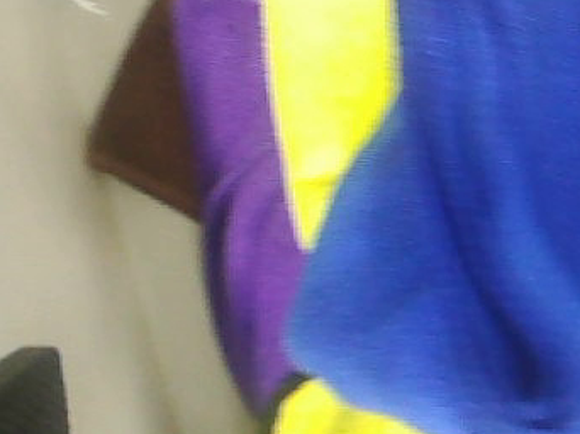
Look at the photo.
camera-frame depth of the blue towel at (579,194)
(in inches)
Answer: 8.9 in.
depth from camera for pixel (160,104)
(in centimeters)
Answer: 37.1 cm.
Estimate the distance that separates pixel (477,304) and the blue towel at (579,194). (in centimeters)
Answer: 4.2 cm.
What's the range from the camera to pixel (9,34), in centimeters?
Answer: 39.5 cm.
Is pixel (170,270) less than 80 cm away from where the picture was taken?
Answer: Yes.
